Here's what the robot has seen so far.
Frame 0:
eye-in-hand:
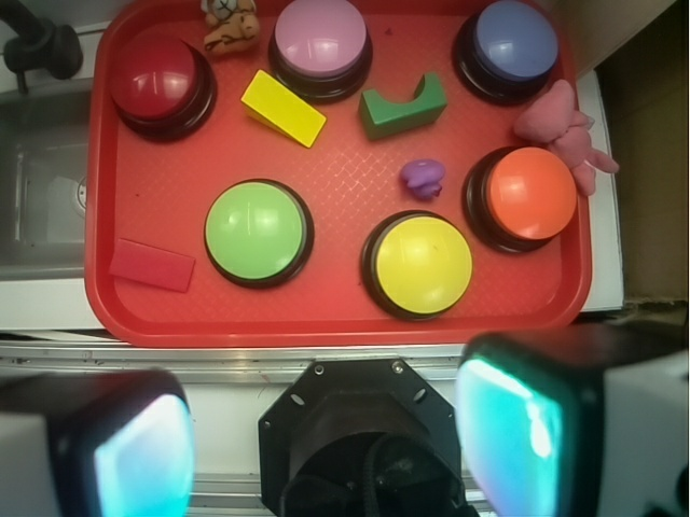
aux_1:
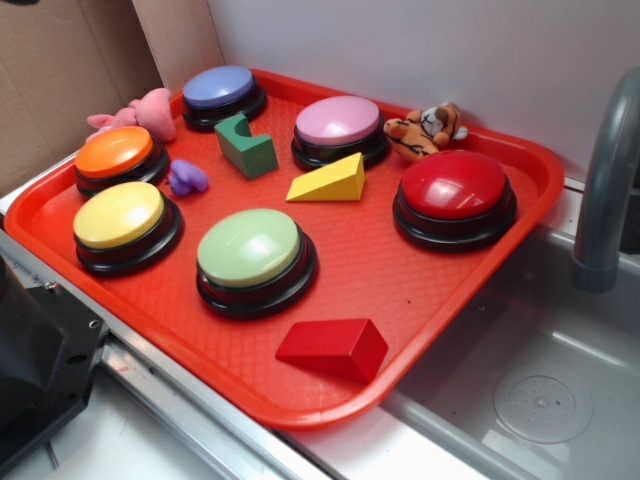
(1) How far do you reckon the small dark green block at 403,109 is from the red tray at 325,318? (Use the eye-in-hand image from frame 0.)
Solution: Measured in 3D, the distance from the small dark green block at 403,109 to the red tray at 325,318 is 17.2 cm.
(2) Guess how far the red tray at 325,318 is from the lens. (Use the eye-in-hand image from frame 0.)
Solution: The distance from the camera to the red tray at 325,318 is 28.8 cm.
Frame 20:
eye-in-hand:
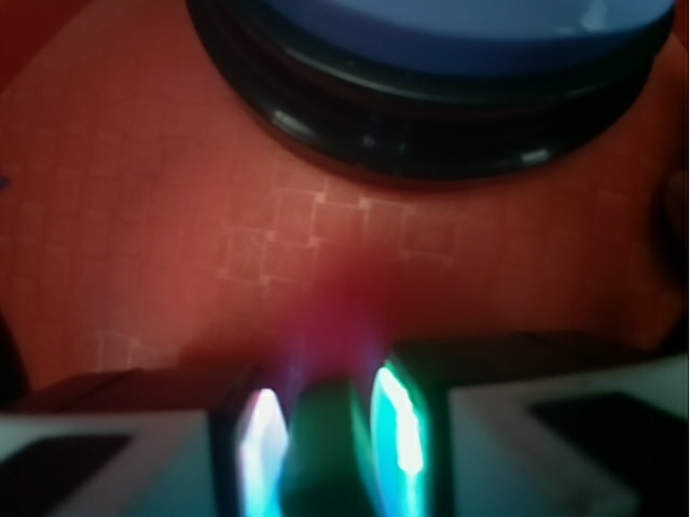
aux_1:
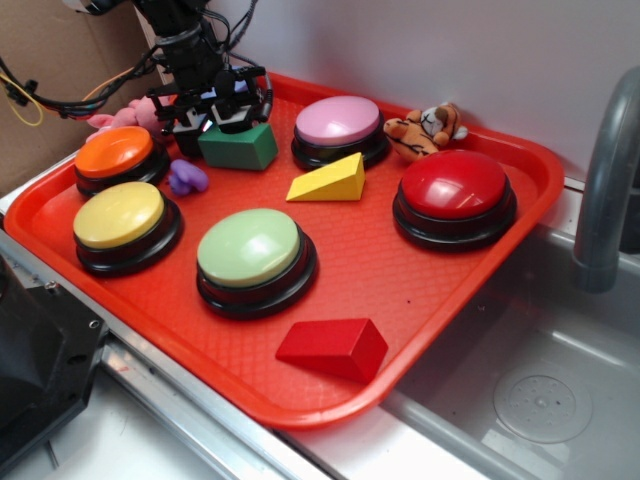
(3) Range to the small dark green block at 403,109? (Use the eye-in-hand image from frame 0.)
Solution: The z-distance from the camera to the small dark green block at 403,109 is 26.4 cm.
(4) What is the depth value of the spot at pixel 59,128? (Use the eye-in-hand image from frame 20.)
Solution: The camera is separated from the spot at pixel 59,128 by 6.9 cm.
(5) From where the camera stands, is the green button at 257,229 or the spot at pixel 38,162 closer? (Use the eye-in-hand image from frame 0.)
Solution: In the depth comparison of the green button at 257,229 and the spot at pixel 38,162, the closer one is the green button at 257,229.
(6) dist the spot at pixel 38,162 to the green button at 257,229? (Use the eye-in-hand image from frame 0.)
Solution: The distance from the spot at pixel 38,162 to the green button at 257,229 is 23.4 cm.
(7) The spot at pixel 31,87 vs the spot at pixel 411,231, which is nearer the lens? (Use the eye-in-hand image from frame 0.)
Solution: Of the spot at pixel 411,231 and the spot at pixel 31,87, the one nearer the lens is the spot at pixel 411,231.
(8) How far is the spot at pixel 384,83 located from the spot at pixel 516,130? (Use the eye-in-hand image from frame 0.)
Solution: The direct distance between the spot at pixel 384,83 and the spot at pixel 516,130 works out to 11.7 cm.
